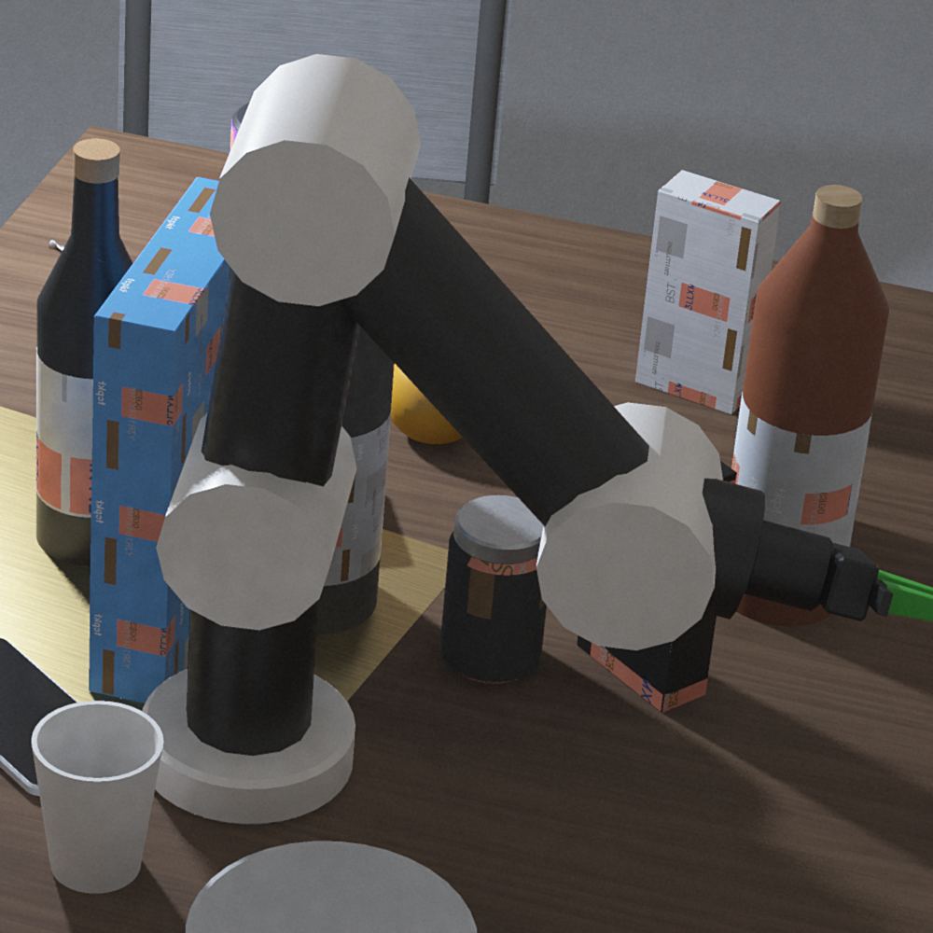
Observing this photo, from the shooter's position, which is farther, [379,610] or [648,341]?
[648,341]

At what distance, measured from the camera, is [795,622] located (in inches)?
87.34

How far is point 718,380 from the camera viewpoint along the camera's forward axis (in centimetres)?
244.1

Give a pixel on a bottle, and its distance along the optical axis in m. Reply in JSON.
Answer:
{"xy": [812, 384], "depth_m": 2.116}

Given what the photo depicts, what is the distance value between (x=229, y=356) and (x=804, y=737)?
0.500 m

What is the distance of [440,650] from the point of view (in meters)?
2.150

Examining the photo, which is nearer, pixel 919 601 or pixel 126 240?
pixel 919 601

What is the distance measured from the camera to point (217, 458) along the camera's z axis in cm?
189.5

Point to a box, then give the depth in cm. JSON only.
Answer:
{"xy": [704, 288], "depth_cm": 241.0}

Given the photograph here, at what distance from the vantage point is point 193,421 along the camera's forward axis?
2018 millimetres

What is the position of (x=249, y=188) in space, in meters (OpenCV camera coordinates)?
(-0.119, -0.152, 1.767)

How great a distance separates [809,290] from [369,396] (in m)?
0.294

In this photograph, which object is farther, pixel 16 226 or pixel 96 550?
pixel 16 226

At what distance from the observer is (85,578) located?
220.4 centimetres

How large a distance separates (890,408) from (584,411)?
2.209 feet

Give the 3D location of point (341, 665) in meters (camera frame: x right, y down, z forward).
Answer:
(-0.083, 0.132, 2.142)

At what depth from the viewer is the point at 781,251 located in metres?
4.560

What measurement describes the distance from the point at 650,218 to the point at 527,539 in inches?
101.22

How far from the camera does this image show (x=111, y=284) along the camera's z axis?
2116mm
